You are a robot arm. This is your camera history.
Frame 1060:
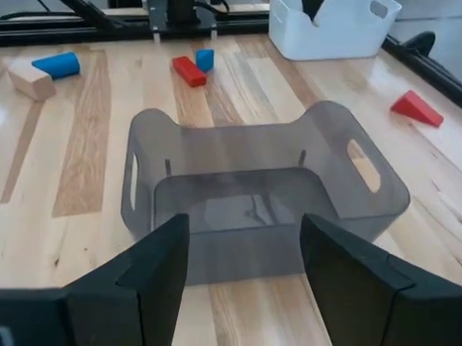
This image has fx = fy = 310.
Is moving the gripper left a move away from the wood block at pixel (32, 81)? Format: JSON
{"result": false}

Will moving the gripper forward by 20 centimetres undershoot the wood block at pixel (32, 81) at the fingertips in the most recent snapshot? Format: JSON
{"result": true}

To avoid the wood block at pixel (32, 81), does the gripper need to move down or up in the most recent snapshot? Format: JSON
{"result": "down"}

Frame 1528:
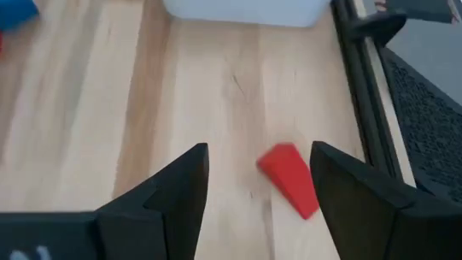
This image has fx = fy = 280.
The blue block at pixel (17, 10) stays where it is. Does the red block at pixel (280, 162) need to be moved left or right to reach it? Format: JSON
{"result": "left"}

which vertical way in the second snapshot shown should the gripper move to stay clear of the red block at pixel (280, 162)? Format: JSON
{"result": "up"}

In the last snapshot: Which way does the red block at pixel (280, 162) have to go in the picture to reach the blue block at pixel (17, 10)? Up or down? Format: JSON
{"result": "up"}

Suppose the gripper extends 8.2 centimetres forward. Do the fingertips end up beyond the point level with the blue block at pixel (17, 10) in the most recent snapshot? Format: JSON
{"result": false}

